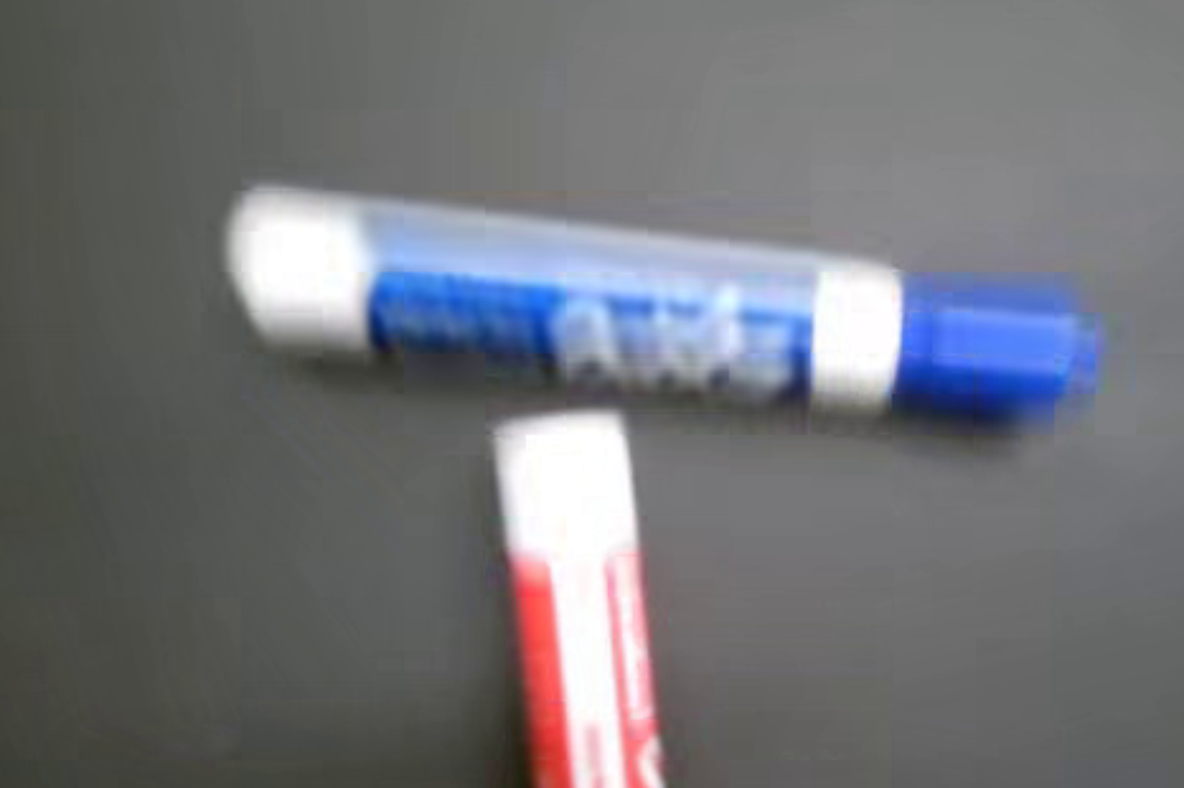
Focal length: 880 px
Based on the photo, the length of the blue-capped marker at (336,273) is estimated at 13 cm.
